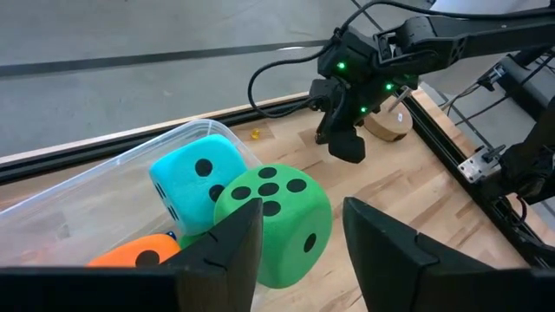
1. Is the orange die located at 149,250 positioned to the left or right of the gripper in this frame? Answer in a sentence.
I'd say left.
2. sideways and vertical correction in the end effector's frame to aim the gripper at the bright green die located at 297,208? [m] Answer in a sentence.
It's 0.003 meters right and 0.053 meters down in the gripper's frame.
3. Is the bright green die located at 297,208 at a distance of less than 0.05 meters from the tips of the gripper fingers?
Nope.
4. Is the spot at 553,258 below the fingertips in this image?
Yep.
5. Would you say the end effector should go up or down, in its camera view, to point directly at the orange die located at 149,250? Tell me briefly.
Down.
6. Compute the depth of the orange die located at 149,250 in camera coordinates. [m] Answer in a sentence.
Its depth is about 0.222 meters.
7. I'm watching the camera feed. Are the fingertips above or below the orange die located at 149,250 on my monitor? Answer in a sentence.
In the image, the fingertips are above the orange die located at 149,250.
